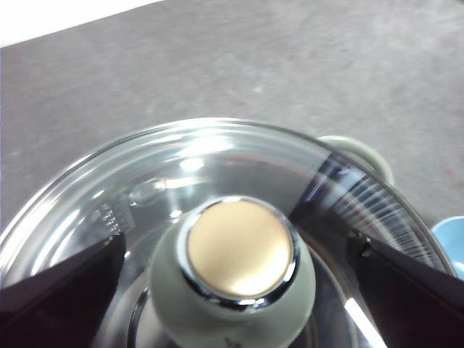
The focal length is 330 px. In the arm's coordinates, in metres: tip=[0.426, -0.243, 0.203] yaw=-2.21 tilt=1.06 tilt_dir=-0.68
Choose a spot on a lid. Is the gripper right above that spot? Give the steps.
Lid: at (133, 188)
Where the gripper would land: (237, 240)
Offset right in the image ≈ -0.065 m
Offset up in the image ≈ 0.067 m
Image right, in the arm's axes = (cos(yaw), sin(yaw)) = (cos(-2.21), sin(-2.21)) = (-0.597, -0.803)
Image up, in the arm's axes = (-sin(yaw), cos(yaw)) = (0.803, -0.597)
Move = offset right × image right + offset up × image up = -0.065 × (-0.597, -0.803) + 0.067 × (0.803, -0.597) = (0.093, 0.012) m
Goal = tip + move = (0.426, -0.243) + (0.093, 0.012) = (0.519, -0.231) m
Distance to move = √(0.093² + 0.012²) = 0.094 m
Lined up (within 0.02 m)? 0.094 ≥ 0.02, so no
